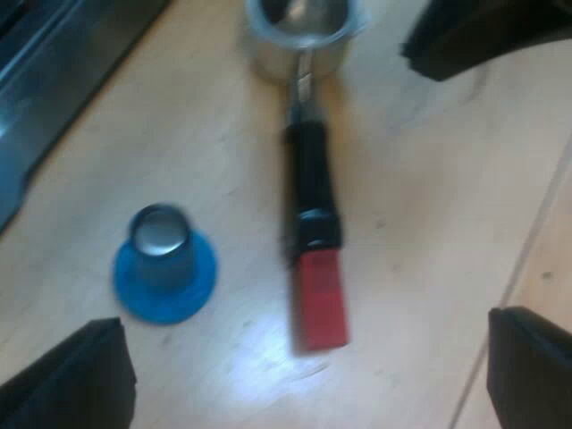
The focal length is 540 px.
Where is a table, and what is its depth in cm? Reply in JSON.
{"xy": [429, 223], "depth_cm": 31.2}
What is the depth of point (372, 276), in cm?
29.7
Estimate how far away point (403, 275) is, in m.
0.300
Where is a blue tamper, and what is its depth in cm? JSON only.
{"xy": [165, 264], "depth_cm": 21.5}
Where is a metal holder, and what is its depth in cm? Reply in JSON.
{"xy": [308, 134], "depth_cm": 28.8}
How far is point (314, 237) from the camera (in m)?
0.268
